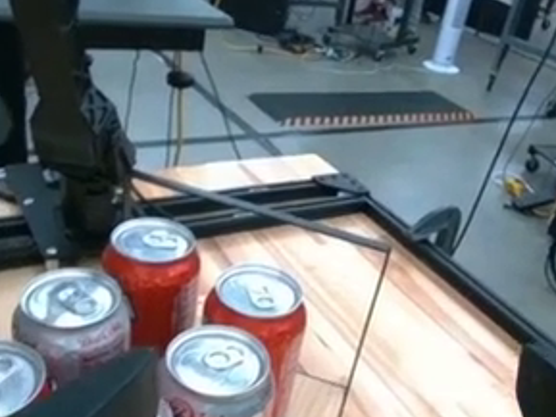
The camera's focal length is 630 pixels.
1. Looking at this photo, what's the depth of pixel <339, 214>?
about 84 cm
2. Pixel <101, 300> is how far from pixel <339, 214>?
about 53 cm
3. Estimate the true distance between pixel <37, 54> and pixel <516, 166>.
about 327 cm
